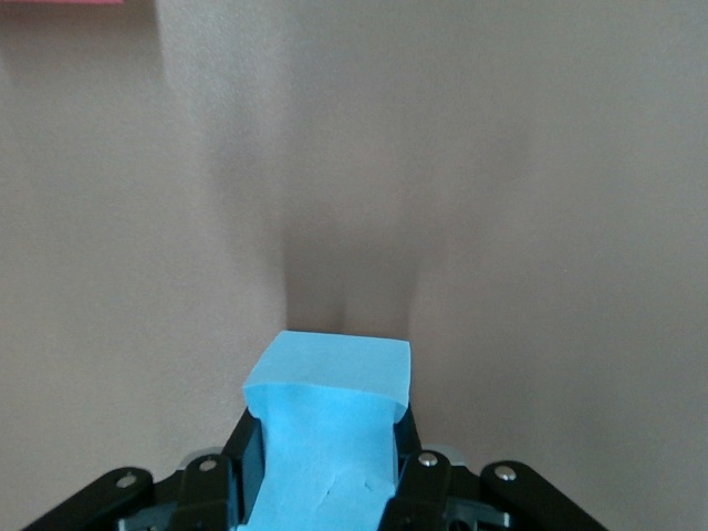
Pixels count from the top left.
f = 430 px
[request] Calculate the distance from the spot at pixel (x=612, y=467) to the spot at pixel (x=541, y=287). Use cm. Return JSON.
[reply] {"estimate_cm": 11.7}
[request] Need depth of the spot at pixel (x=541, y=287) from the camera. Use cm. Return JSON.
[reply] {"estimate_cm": 21.1}
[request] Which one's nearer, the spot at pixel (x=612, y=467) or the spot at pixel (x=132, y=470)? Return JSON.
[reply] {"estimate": "spot at pixel (x=132, y=470)"}
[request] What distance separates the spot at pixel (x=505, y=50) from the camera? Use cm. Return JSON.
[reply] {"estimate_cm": 18.4}
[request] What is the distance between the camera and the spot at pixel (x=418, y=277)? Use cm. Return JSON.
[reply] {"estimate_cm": 20.6}
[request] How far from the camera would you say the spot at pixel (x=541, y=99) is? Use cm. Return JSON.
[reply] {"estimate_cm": 19.0}
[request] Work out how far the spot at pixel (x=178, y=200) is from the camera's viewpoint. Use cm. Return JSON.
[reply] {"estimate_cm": 18.9}
